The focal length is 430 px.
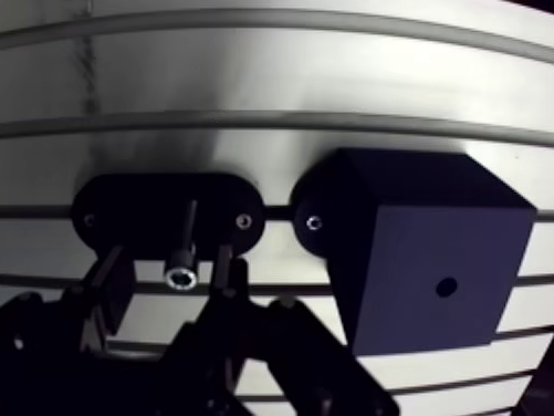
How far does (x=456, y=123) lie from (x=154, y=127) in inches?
6.35

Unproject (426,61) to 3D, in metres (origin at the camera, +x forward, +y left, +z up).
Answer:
(0.196, -0.076, 0.074)

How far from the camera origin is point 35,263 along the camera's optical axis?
9.10 inches

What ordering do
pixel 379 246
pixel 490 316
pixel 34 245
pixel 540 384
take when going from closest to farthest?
pixel 379 246, pixel 490 316, pixel 34 245, pixel 540 384

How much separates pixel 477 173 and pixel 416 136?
0.040 m

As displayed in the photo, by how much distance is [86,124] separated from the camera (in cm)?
20.5

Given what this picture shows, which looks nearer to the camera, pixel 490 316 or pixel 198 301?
pixel 490 316

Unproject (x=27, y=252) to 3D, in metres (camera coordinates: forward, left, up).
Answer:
(0.227, 0.153, -0.027)

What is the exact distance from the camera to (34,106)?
19.1 centimetres

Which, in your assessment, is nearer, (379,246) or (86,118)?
(379,246)

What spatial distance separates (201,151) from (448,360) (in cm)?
23.1

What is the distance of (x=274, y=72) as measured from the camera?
195mm

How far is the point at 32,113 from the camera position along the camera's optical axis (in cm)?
19.3

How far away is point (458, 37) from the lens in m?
0.197

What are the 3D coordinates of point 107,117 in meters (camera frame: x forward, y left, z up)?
(0.205, 0.088, 0.048)

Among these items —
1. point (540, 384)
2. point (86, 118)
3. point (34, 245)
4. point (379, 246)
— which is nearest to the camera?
point (379, 246)

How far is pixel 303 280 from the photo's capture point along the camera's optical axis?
0.245 meters

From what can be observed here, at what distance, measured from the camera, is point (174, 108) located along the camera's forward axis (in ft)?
0.652

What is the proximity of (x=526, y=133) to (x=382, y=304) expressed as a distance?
5.81 inches

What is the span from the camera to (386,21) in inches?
7.61

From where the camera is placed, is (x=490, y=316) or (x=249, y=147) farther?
(x=249, y=147)

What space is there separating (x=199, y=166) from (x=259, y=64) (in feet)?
0.196

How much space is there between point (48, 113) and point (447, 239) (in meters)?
0.199
